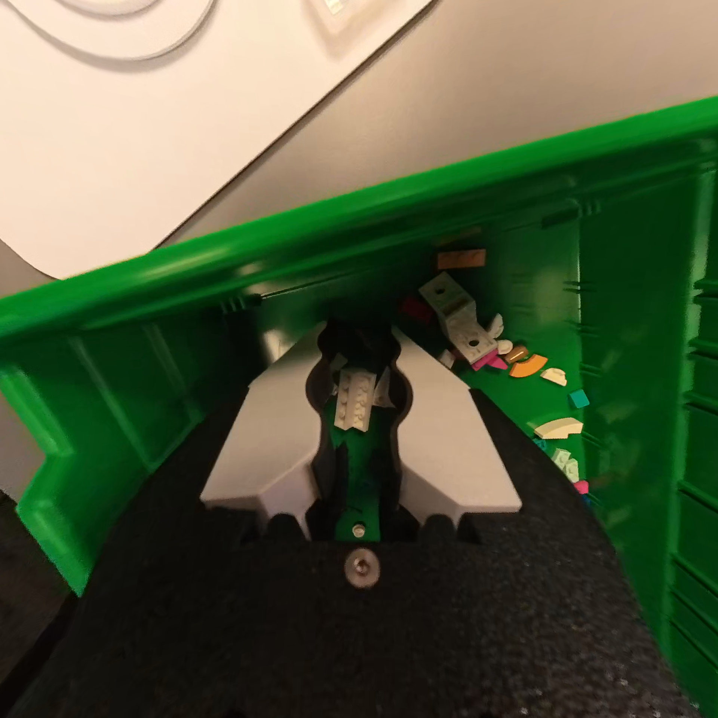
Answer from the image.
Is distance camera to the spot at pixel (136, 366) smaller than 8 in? Yes
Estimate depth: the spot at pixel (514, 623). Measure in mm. 44
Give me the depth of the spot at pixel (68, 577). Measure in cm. 6.2
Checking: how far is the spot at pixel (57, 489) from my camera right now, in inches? 2.4
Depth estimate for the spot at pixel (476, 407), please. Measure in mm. 87
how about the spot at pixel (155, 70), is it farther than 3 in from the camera Yes
